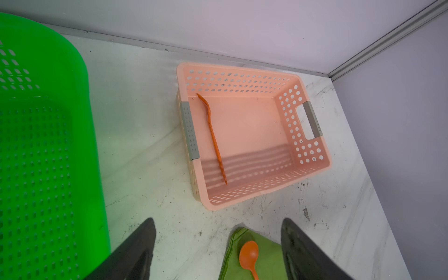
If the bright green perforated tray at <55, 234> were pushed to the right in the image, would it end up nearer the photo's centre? yes
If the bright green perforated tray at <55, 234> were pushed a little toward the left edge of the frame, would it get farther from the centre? yes
